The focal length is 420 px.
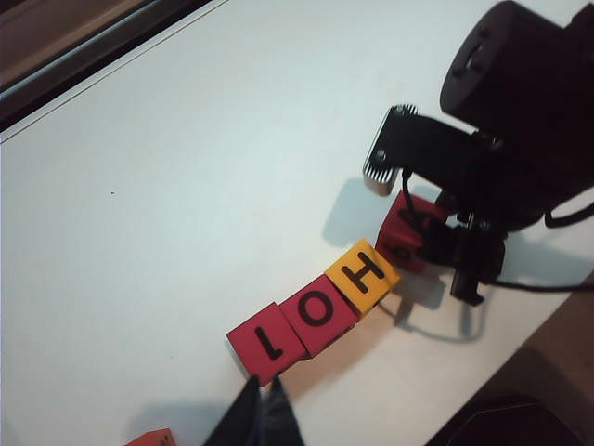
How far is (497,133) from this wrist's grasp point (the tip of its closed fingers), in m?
0.205

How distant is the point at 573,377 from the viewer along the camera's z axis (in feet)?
3.519

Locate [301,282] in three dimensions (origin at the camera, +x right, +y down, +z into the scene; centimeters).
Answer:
(-0.4, 6.1, 44.0)

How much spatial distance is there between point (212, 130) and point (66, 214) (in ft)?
0.634

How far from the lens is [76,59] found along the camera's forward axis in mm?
577

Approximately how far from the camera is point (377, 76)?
0.534 m

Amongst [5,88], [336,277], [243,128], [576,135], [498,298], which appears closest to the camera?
[576,135]

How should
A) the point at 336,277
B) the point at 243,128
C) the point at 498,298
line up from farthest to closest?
the point at 243,128
the point at 498,298
the point at 336,277

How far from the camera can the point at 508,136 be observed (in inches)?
9.31

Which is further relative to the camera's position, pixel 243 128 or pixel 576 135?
pixel 243 128

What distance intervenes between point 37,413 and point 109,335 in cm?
9.4

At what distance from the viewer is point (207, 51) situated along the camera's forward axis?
0.568 m

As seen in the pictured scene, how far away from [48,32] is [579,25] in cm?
62.5

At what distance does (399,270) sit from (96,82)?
0.458m

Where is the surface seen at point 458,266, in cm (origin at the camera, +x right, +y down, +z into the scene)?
(12.0, 3.3, 33.1)

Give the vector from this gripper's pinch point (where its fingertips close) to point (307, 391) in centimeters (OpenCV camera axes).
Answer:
(1.2, 12.0, 30.4)

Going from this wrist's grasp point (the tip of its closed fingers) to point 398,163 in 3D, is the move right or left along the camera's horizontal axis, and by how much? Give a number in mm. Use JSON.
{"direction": "right", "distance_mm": 79}

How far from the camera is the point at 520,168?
0.877 ft

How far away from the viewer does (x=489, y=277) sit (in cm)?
32.8

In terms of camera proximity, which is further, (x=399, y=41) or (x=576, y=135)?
(x=399, y=41)

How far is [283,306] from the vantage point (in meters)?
0.379

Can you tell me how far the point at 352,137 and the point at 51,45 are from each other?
43.9cm

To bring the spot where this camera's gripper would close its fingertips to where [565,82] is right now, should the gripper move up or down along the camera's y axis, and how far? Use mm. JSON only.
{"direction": "up", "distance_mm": 107}

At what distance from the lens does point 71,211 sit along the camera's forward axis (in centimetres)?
48.7

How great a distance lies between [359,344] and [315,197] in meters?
0.166

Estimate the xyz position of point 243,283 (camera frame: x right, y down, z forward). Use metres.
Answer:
(-0.065, 0.063, 0.442)

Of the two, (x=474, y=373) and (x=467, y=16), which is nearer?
(x=474, y=373)
